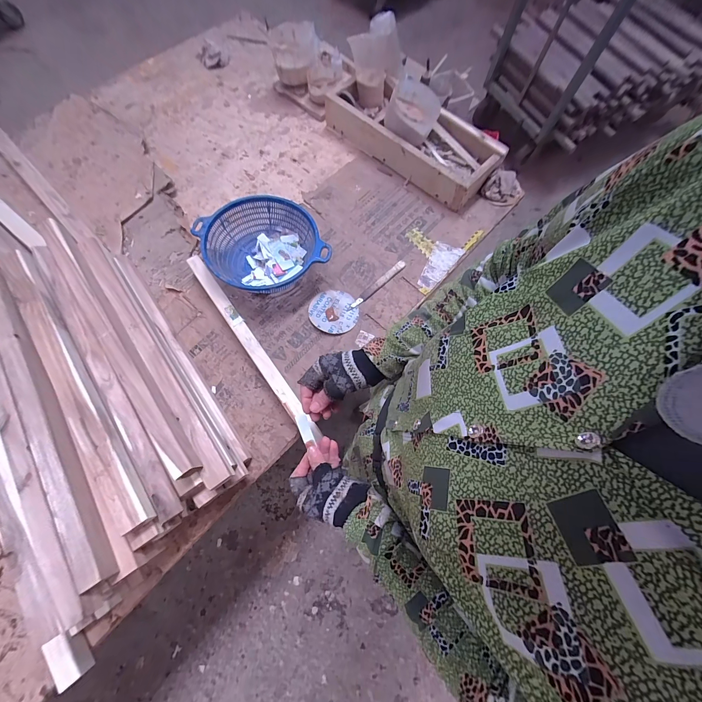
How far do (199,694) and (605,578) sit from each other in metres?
1.617

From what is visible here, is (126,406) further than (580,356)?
Yes

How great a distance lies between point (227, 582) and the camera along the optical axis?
1.199 meters

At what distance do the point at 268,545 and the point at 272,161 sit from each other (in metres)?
1.423

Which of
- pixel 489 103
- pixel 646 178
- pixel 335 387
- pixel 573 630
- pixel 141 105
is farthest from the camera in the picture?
pixel 489 103

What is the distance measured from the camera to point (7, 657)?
49.6 centimetres

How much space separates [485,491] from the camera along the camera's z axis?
0.722 ft

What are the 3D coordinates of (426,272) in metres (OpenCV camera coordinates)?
(0.192, -0.201, 0.767)

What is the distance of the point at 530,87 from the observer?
1736mm

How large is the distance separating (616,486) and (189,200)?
1025 mm

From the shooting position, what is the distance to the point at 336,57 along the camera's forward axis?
1.039 meters

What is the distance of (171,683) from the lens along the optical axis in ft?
3.618

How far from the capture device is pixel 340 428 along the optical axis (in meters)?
1.422

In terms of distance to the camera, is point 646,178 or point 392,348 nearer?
point 646,178

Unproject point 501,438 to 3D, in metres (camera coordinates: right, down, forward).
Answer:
(0.109, 0.064, 0.219)

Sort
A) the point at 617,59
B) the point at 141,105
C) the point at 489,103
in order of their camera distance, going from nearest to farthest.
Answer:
the point at 141,105
the point at 617,59
the point at 489,103

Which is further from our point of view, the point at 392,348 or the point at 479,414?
the point at 392,348

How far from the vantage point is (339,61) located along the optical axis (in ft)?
3.395

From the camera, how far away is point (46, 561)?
16.13 inches

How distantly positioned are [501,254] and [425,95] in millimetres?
768

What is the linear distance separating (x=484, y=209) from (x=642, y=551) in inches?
34.30

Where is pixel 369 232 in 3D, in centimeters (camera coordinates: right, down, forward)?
(4.8, -31.9, 80.9)

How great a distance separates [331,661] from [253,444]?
3.677 feet
